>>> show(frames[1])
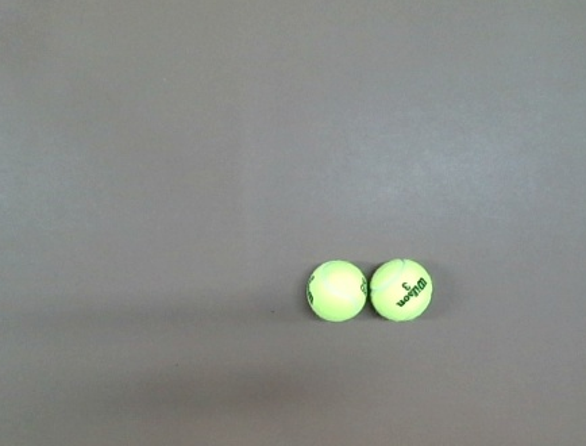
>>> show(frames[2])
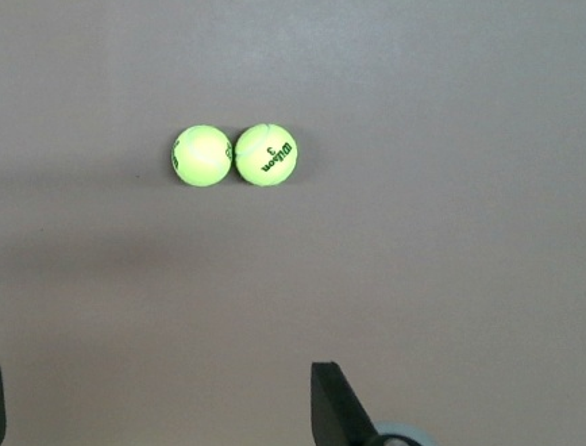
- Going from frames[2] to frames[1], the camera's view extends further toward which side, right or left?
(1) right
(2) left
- 2
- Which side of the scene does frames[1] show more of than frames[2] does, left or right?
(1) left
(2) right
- 1
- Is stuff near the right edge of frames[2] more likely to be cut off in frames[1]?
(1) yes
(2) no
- 1
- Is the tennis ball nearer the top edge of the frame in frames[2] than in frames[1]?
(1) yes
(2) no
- 1
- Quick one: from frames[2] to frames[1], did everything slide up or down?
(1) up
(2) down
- 2
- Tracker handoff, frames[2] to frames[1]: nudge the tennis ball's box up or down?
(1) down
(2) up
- 1
